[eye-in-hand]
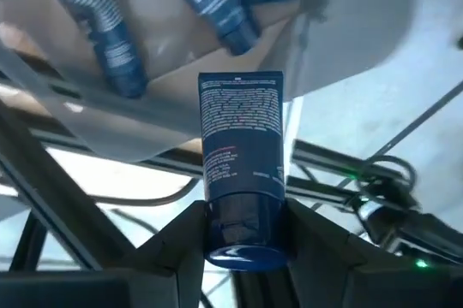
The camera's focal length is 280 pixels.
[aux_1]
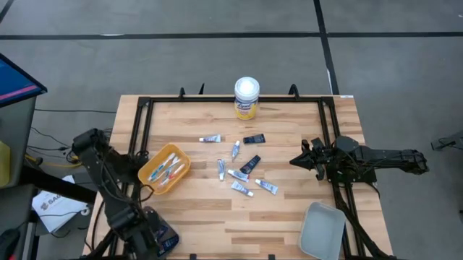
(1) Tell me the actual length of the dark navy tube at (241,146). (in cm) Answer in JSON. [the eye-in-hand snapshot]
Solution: {"estimate_cm": 7.6}
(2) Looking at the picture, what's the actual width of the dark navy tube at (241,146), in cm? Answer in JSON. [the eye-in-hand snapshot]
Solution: {"estimate_cm": 2.9}
